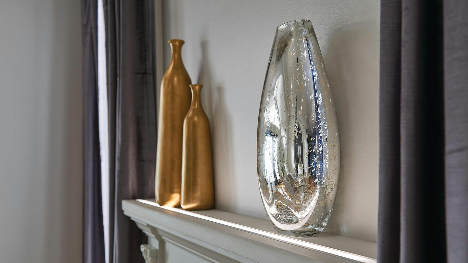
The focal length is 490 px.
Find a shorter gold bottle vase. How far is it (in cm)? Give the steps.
Location: (196, 157)
Edges: (195, 84), (197, 209)
Span in the image = sqrt((197 - 195)**2 + (209 - 84)**2) = 125 px
Physical span ~ 28.0 cm
Depth = focal length * physical span / span in the image = 490 * 28.0 / 125 = 109.8 cm
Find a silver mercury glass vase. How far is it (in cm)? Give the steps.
Location: (298, 134)
Edges: (296, 20), (300, 235)
Span in the image = sqrt((300 - 296)**2 + (235 - 20)**2) = 215 px
Physical span ~ 34.0 cm
Depth = focal length * physical span / span in the image = 490 * 34.0 / 215 = 77.5 cm
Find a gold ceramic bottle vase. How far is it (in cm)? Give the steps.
Location: (171, 129)
Edges: (166, 205), (177, 39)
Span in the image = sqrt((177 - 166)**2 + (205 - 39)**2) = 166 px
Physical span ~ 39.5 cm
Depth = focal length * physical span / span in the image = 490 * 39.5 / 166 = 116.6 cm
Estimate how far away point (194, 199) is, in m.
1.081
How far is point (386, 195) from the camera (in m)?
0.584
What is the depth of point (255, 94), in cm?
100.7
